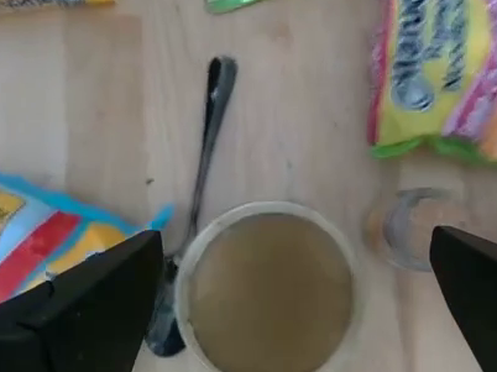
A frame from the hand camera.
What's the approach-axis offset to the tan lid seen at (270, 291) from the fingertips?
7 millimetres
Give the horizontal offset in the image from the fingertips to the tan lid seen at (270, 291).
Left 6 millimetres
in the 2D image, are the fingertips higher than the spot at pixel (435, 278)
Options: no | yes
yes
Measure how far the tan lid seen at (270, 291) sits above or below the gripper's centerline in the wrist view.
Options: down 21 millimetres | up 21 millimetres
down 21 millimetres
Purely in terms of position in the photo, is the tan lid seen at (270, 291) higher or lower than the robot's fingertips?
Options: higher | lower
lower
